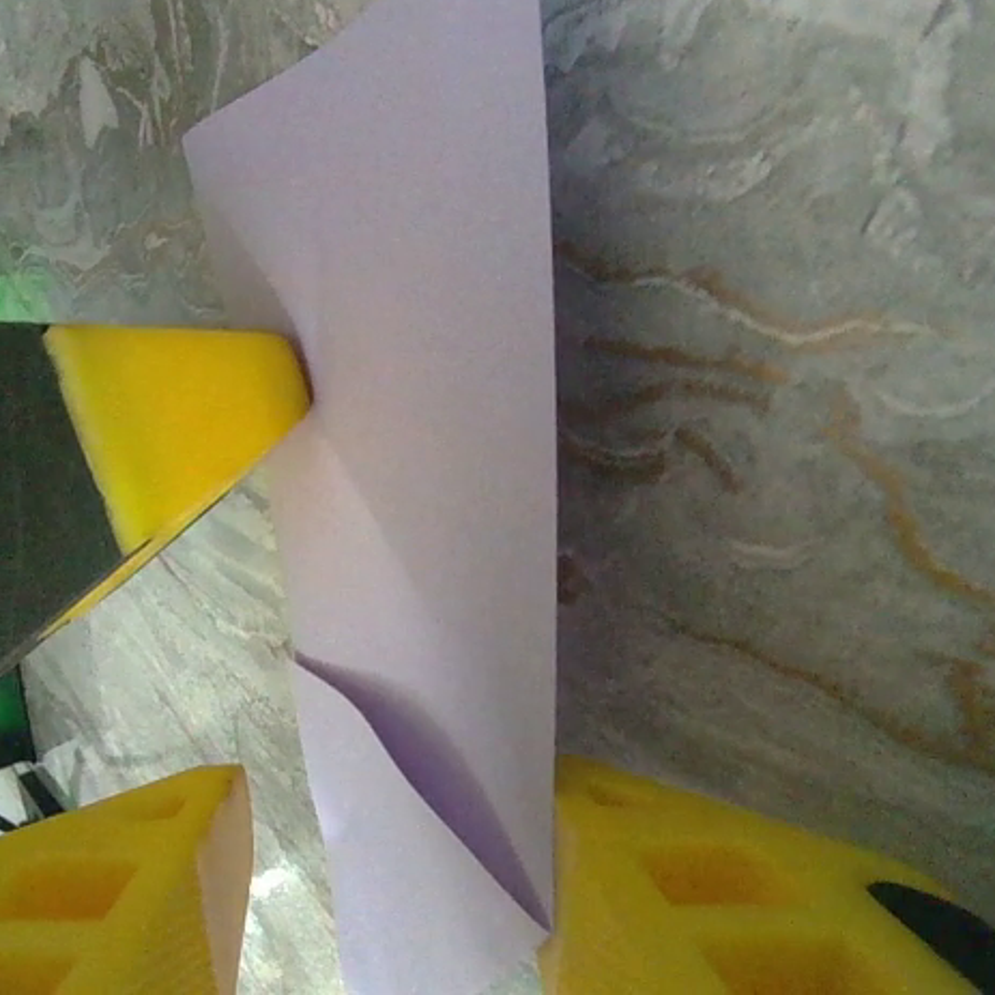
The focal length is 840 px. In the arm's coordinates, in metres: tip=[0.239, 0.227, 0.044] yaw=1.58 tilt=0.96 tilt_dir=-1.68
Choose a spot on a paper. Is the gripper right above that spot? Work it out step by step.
Paper: at (415, 372)
Going straight down, the gripper lands at: (549, 714)
Gap right in the picture ~ -0.028 m
Gap up in the picture ~ 0.040 m
Picture right, in the arm's axes = (cos(yaw), sin(yaw)) = (cos(1.58), sin(1.58)) = (-0.009, 1.000)
Picture up, in the arm's axes = (-sin(yaw), cos(yaw)) = (-1.000, -0.009)
Move = gap right * picture right + gap up * picture up = -0.028 * (-0.009, 1.000) + 0.040 * (-1.000, -0.009) = (-0.040, -0.028) m
Target = tip + move = (0.239, 0.227) + (-0.040, -0.028) = (0.199, 0.199) m
Length of the move = sqrt((-0.040)**2 + (-0.028)**2) = 0.049 m
Lined up (within 0.02 m)? 0.049 >= 0.02, so no
